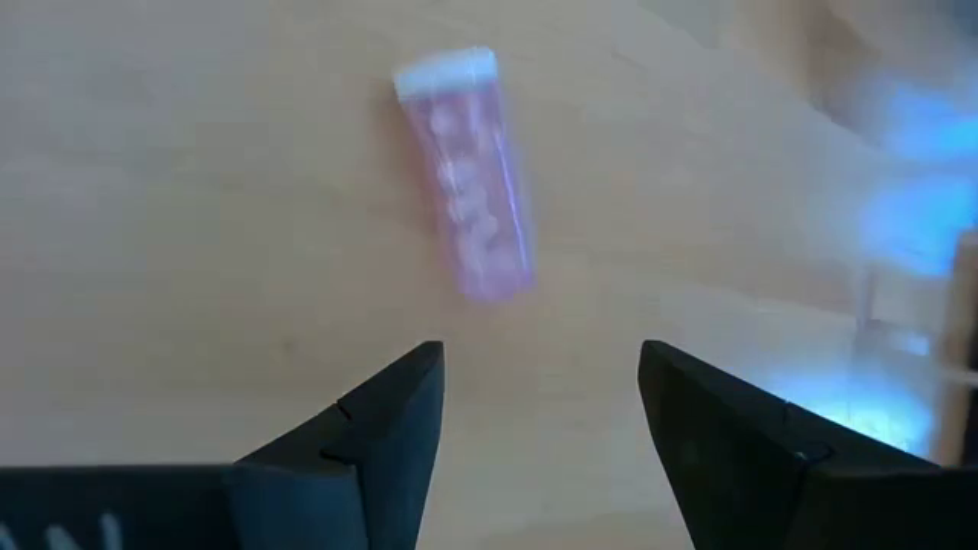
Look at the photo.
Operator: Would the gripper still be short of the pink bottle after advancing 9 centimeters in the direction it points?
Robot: No
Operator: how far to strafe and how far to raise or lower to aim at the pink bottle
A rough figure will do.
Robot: Left 2 centimeters; up 3 centimeters
